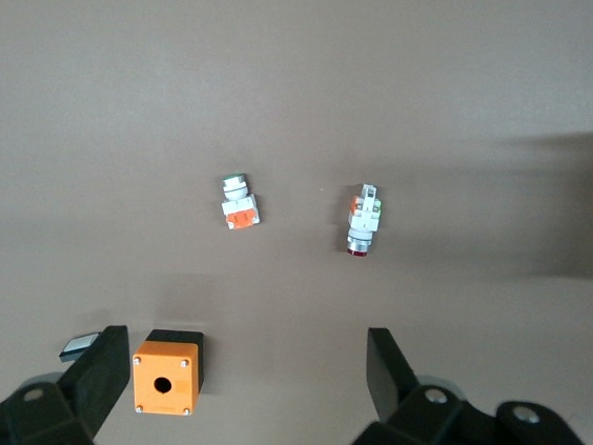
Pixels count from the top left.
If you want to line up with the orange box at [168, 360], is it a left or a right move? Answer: left
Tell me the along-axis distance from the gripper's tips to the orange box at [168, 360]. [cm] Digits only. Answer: 30.5
